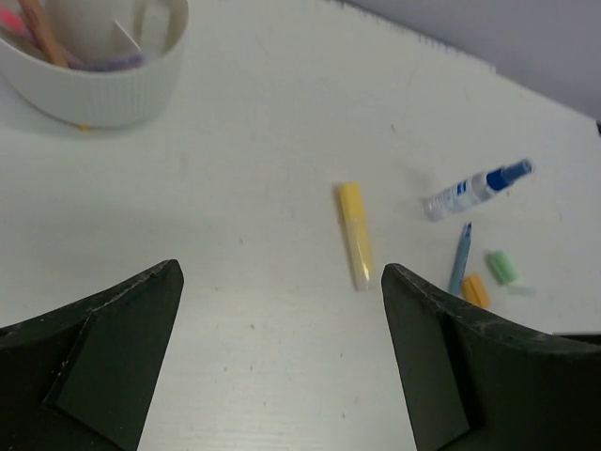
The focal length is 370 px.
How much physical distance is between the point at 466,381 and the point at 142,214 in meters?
0.306

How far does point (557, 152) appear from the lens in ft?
2.011

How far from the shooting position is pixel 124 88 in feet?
0.913

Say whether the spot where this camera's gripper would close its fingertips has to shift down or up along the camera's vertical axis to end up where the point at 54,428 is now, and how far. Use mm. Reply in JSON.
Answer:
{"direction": "down", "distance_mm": 25}

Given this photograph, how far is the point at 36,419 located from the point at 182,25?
30.0cm

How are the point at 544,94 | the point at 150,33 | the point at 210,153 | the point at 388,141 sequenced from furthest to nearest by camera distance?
the point at 544,94 > the point at 388,141 > the point at 210,153 > the point at 150,33

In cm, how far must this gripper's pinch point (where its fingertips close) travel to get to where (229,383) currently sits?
21.0

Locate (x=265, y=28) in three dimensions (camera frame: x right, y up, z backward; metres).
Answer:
(-0.034, 0.242, -0.442)

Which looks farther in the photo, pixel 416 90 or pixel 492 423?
pixel 416 90

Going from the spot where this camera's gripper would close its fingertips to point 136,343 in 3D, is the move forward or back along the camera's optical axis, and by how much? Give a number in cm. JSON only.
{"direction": "back", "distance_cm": 3.8}

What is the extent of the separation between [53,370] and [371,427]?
1.139 ft

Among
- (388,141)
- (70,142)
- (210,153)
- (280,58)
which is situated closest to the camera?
(70,142)

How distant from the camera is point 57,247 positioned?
0.294m

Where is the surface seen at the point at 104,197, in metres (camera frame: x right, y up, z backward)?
(-0.164, 0.027, -0.318)

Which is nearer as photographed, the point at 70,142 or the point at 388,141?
the point at 70,142

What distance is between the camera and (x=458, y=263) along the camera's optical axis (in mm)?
449

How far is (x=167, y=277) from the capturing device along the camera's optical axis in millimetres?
139

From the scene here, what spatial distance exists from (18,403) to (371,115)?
46.5cm

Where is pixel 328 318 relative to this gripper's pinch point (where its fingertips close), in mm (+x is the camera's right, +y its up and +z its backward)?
(40, -73, -219)

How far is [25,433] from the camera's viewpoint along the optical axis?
2.75 inches

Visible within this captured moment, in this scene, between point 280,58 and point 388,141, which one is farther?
point 388,141

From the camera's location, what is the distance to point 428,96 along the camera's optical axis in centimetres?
52.4

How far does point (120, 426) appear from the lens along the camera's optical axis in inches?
4.01

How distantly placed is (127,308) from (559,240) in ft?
2.066

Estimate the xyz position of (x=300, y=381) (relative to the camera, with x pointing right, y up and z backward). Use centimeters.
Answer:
(0.6, -14.1, -34.0)

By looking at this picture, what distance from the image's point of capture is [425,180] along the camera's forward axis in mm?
474

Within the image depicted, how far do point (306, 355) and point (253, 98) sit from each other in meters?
0.277
